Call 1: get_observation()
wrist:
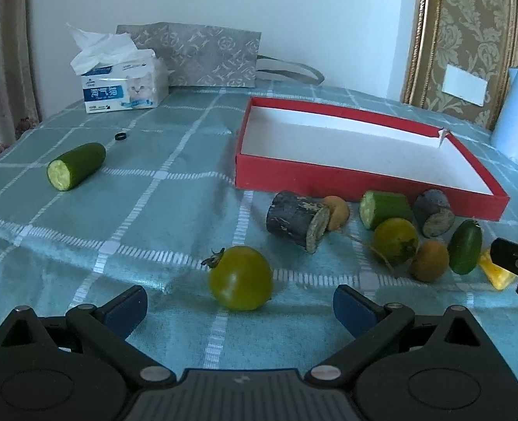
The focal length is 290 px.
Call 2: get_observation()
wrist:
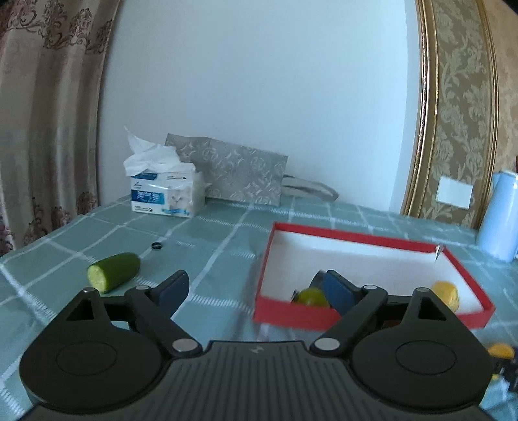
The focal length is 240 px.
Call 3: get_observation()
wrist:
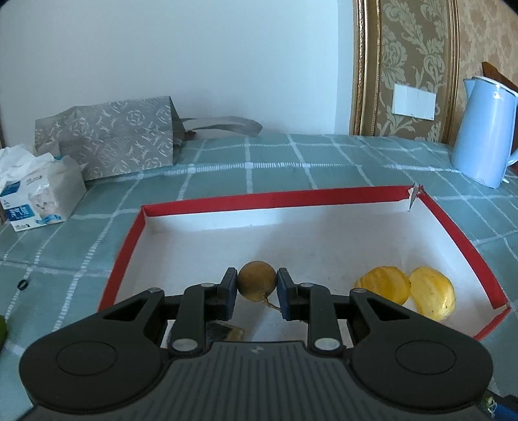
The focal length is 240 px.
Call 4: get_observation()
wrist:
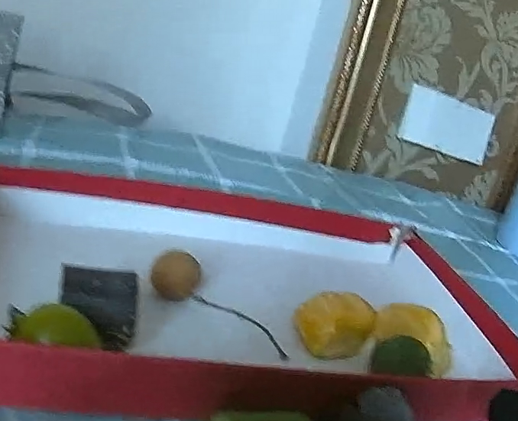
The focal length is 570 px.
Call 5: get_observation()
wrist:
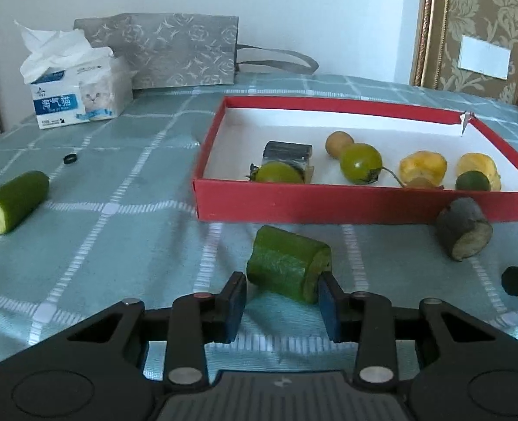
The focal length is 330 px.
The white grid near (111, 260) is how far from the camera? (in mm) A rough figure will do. 193mm
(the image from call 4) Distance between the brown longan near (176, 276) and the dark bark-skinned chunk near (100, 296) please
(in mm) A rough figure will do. 71mm
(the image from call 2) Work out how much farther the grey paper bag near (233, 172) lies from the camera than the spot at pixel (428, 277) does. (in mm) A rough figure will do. 232mm
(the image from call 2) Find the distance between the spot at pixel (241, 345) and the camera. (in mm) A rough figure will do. 60mm
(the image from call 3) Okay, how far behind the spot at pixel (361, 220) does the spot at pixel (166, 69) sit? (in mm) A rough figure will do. 294mm
